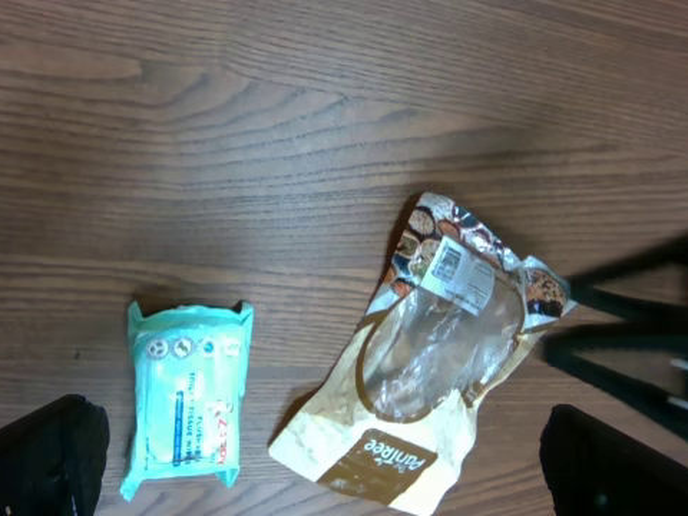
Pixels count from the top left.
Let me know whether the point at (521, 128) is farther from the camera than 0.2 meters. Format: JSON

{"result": true}

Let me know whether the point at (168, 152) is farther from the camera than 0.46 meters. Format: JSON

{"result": false}

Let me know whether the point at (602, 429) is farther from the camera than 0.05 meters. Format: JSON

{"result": true}

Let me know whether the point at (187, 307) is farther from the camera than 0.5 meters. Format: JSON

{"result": false}

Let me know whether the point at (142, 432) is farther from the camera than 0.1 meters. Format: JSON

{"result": true}

